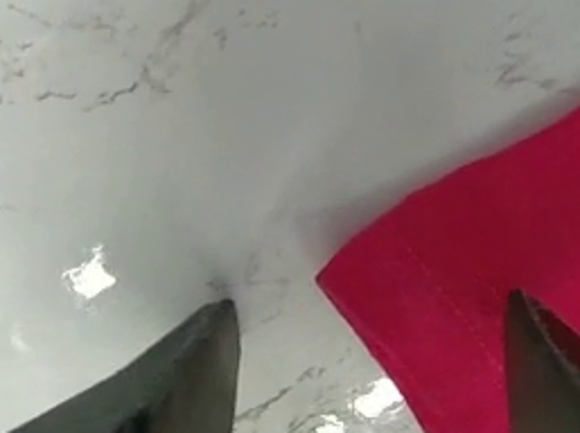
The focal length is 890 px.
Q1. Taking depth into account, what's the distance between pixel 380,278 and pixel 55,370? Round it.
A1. 6 centimetres

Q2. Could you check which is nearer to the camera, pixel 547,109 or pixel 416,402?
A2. pixel 547,109

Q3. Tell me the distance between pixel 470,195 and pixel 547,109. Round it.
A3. 2 centimetres

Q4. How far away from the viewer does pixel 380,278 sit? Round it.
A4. 15 centimetres

